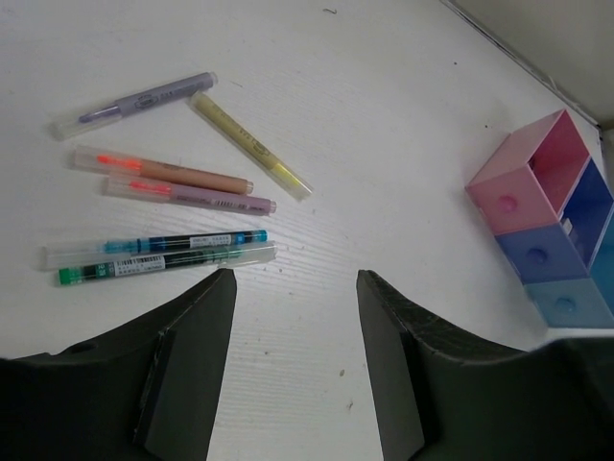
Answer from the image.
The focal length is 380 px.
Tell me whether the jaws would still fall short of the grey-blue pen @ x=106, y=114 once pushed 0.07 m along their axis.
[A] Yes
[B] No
[A]

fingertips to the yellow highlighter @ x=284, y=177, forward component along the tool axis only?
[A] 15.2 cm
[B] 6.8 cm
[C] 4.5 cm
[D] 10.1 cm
[A]

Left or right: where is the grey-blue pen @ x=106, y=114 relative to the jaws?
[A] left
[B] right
[A]

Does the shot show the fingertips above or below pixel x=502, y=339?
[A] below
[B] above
[B]

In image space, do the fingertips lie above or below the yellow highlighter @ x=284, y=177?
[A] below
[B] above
[A]

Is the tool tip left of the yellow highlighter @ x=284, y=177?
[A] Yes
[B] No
[B]

